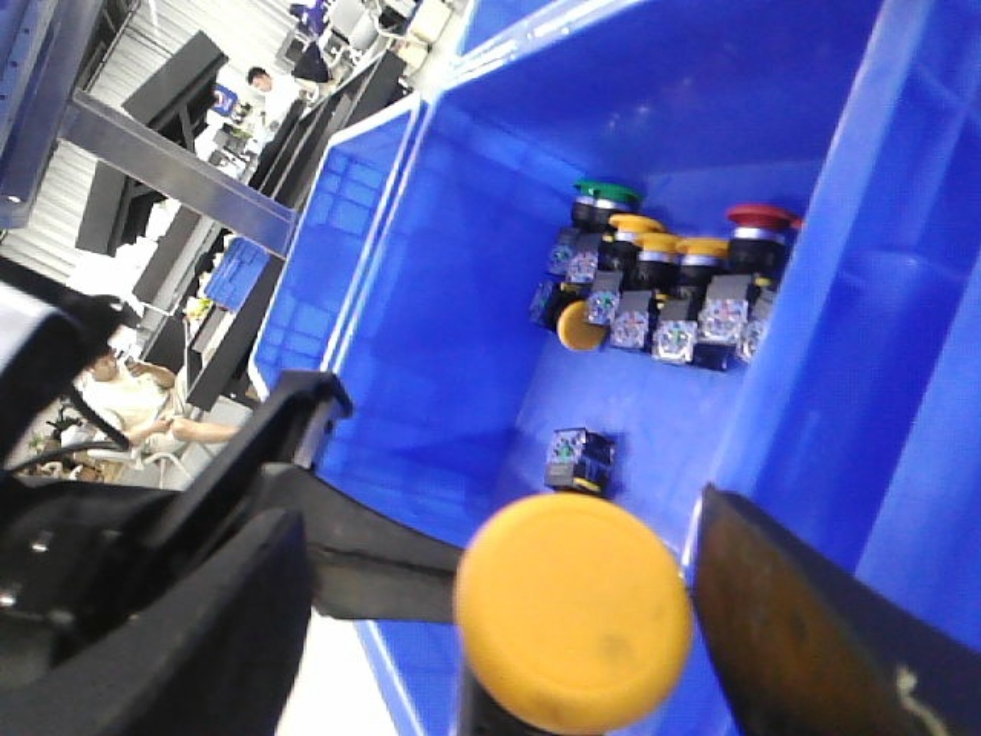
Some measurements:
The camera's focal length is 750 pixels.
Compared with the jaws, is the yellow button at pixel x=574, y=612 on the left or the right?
right
